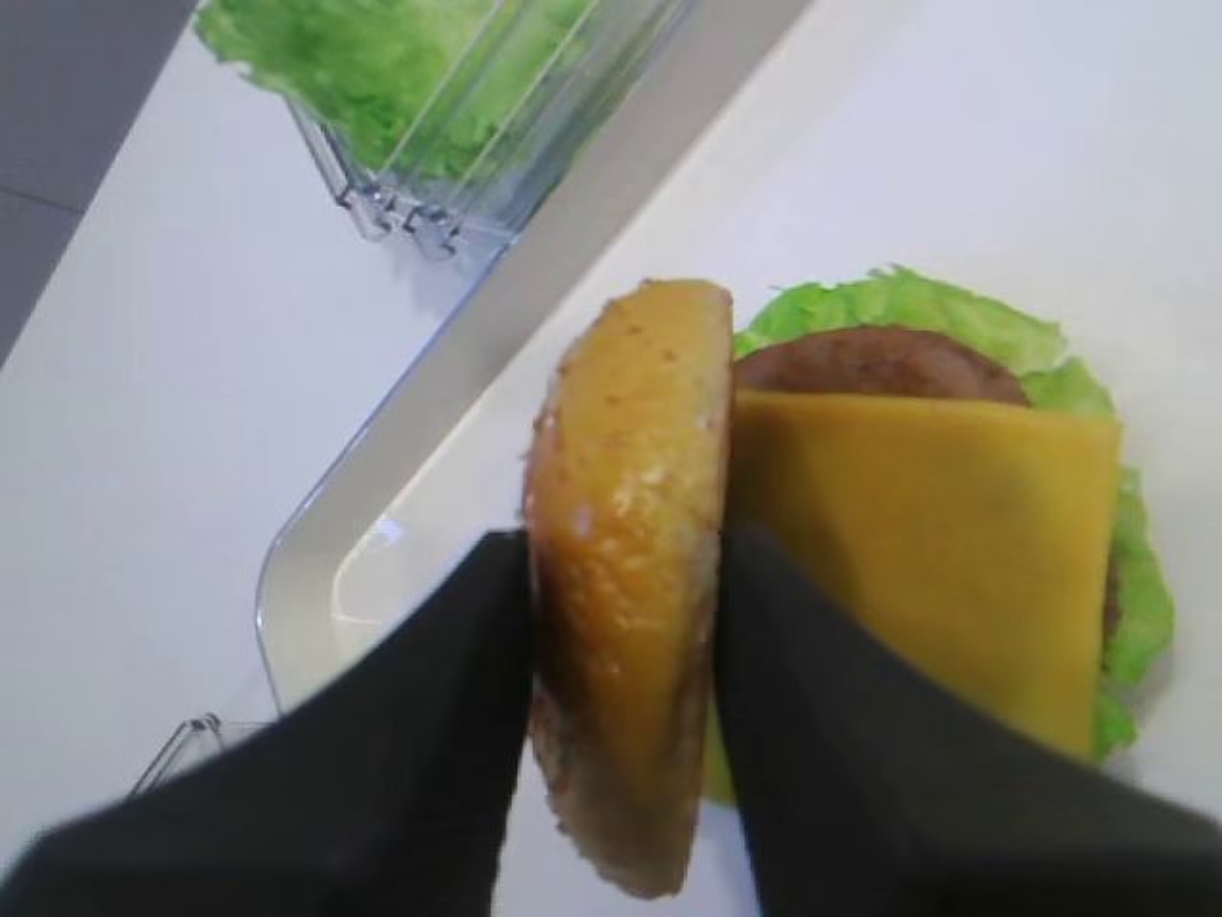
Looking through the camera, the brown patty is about 17.3 centimetres away.
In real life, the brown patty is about 4.8 centimetres long.
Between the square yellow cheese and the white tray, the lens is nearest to the square yellow cheese.
